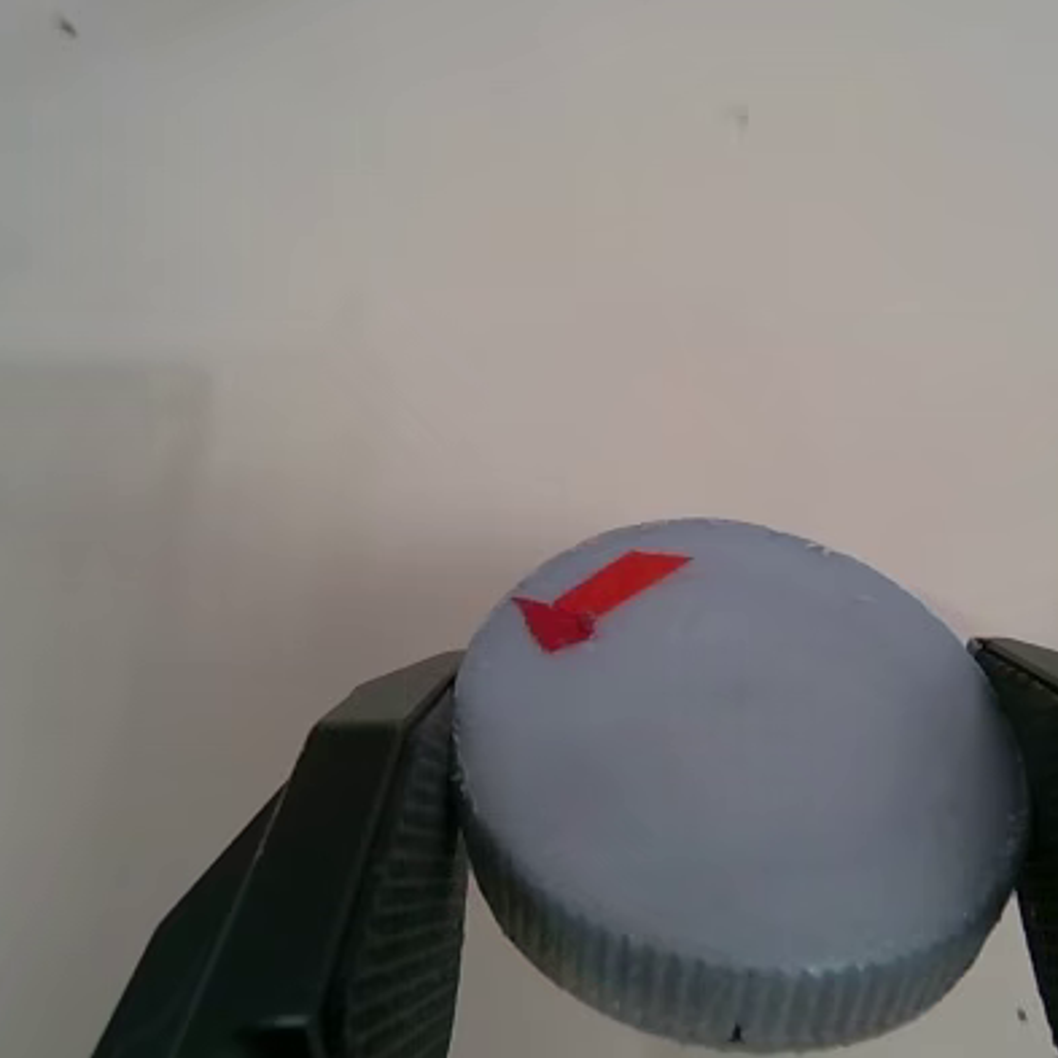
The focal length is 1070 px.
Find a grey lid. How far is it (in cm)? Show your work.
Position in the image: (741, 773)
Edge pixels: (459, 786), (1021, 786)
Apparent span = 1021 - 459 = 562 px
Physical span ≈ 4.5 cm
Distance = focal length * physical span / apparent span = 1070 * 4.5 / 562 = 8.6 cm
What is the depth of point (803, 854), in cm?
7.7
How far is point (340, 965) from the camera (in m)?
0.06
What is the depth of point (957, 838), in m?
0.08
